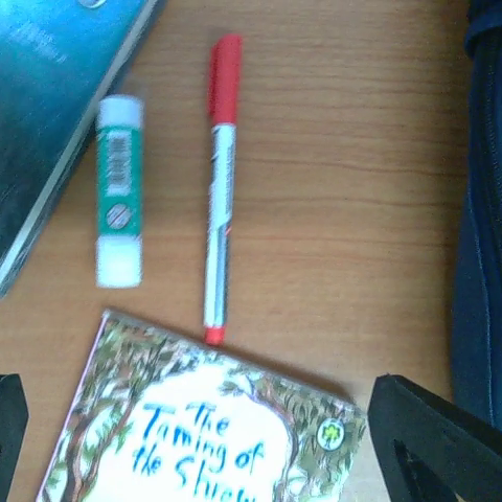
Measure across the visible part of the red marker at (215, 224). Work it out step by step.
Real span ~ 14.3 cm
Edges: (209, 343), (226, 36)
Span in the image = sqrt((226 - 209)**2 + (343 - 36)**2) = 307 px
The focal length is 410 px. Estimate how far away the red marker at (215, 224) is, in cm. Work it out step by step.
Depth = focal length * real span / span in the image = 410 * 14.3 / 307 = 19.1 cm
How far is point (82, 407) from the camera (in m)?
0.193
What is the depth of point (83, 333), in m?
0.195
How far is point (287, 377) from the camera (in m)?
0.195
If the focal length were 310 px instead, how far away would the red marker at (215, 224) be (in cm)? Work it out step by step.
Depth = focal length * real span / span in the image = 310 * 14.3 / 307 = 14.4 cm
